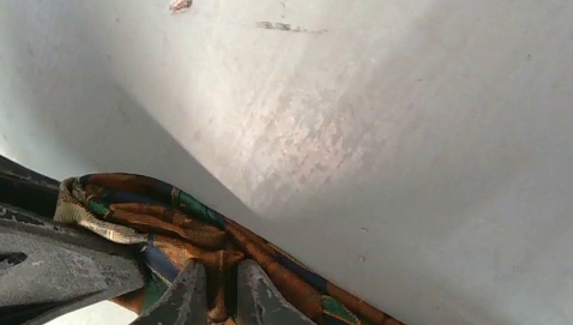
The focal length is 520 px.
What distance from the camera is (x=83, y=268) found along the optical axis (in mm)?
143

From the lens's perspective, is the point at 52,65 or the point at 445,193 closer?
the point at 445,193

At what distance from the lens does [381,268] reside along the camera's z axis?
13.0cm

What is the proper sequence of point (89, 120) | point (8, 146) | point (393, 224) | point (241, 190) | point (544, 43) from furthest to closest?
point (8, 146), point (89, 120), point (241, 190), point (393, 224), point (544, 43)

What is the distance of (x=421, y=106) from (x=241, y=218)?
0.062m

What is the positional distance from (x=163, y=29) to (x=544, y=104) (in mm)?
96

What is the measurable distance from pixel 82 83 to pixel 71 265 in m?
0.065

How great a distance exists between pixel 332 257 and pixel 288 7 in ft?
0.208

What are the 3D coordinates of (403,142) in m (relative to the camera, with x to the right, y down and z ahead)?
(0.025, -0.004, 0.118)

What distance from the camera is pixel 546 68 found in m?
0.100

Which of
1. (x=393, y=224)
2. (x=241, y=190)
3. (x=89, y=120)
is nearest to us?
(x=393, y=224)

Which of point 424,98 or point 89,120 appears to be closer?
point 424,98

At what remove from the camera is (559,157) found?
0.338 ft

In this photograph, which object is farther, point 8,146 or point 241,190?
point 8,146

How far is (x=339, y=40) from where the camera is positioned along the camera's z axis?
11.9 centimetres

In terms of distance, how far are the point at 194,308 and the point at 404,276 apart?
0.171ft

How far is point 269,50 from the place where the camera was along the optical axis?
0.129 meters

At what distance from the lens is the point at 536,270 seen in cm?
11.1

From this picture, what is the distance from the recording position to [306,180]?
135 millimetres

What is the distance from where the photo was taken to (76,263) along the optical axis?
0.462ft

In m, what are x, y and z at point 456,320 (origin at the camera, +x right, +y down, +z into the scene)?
(0.039, 0.037, 0.124)

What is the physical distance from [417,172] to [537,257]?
2.9 cm

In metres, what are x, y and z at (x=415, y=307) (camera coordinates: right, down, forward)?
(0.031, 0.036, 0.129)
